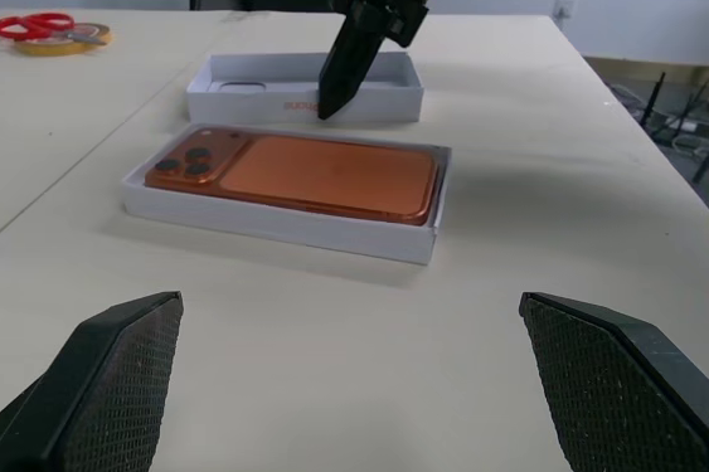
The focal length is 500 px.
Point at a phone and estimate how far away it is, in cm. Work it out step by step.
Position in the image: (351, 180)
Endpoints: (164, 157), (435, 188)
Apparent span = √((435 − 164)² + (188 − 157)²) = 273 px
True span ≈ 15.5 cm
Distance from the camera = focal length × true span ÷ apparent span = 500 × 15.5 ÷ 273 = 28.4 cm
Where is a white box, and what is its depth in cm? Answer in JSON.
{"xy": [234, 100], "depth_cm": 37.8}
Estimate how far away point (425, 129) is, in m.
0.360
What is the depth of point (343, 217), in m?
0.244
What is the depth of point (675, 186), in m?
0.295
